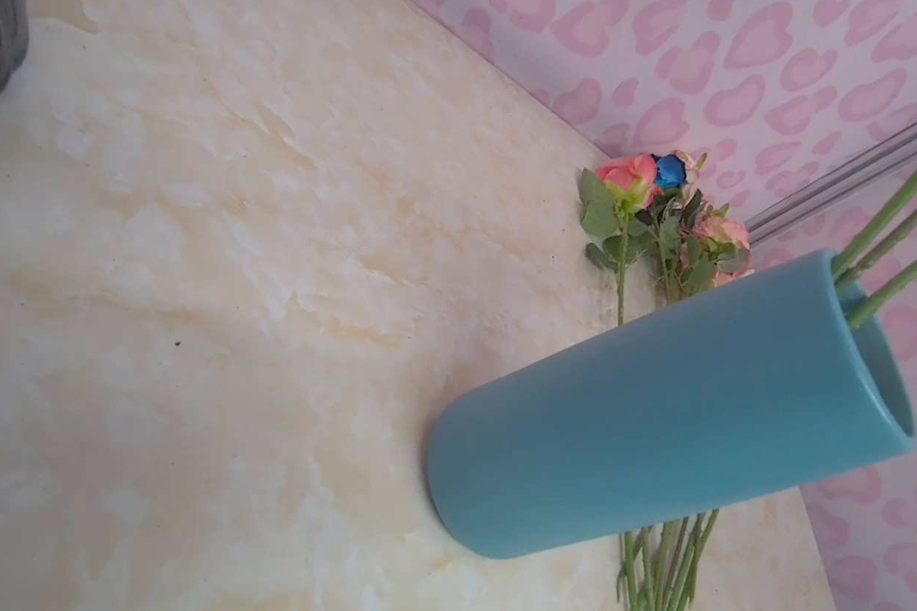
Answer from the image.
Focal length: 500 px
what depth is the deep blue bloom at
It's roughly 609 mm from the lens.
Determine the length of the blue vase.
221 mm.
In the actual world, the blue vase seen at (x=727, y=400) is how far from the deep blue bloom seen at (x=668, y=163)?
They're about 519 mm apart.
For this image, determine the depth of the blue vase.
That's 177 mm.
